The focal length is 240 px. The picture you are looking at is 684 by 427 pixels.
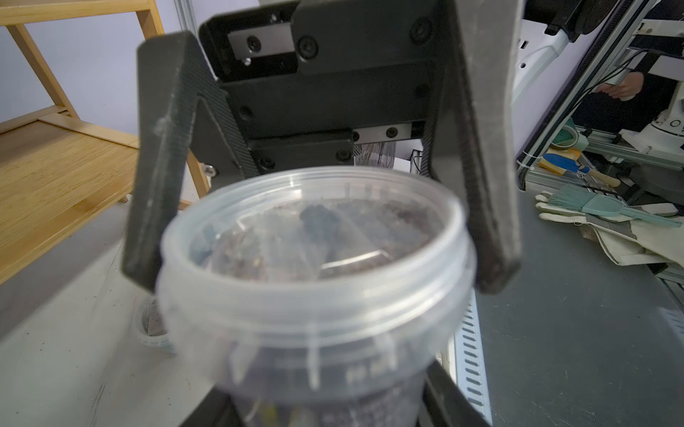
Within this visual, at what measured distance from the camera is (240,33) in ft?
0.294

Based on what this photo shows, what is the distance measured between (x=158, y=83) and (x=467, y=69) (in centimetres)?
8.5

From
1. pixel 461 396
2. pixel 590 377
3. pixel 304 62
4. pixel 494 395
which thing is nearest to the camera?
pixel 461 396

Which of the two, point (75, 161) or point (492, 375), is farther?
point (492, 375)

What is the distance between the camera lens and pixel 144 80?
71 millimetres

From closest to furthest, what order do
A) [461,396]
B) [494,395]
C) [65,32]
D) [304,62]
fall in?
[461,396] < [304,62] < [494,395] < [65,32]

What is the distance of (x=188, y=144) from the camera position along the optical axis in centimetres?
7.3

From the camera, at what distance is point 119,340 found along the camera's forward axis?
1.018 feet

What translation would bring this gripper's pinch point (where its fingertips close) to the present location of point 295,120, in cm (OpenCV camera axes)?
(-1.8, -8.8, 1.2)

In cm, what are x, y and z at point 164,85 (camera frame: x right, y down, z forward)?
(-5.0, -3.4, 7.0)

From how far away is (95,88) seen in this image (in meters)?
0.542

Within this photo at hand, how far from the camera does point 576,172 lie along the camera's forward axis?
2.634 ft

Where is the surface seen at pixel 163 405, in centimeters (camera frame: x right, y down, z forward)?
(-19.6, 20.7, 27.2)

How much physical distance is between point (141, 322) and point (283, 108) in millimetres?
304

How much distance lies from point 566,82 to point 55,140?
1.013m

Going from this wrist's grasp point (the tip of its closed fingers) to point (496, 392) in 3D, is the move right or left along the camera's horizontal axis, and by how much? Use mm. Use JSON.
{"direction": "right", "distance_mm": 211}

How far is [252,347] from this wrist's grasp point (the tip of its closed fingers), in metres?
0.068

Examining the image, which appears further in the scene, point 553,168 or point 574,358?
point 553,168

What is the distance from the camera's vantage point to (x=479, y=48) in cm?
6.1

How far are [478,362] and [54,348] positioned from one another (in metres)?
0.554

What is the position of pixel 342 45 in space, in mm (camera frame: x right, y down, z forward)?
(2, -53, 82)

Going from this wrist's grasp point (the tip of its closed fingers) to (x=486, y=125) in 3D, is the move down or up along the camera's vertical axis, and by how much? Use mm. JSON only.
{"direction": "up", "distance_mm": 69}

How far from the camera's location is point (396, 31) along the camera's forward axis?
7.9 centimetres

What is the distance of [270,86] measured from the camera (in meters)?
0.096

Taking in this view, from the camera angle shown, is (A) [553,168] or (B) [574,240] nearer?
(B) [574,240]

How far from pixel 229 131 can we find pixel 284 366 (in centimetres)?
8.7
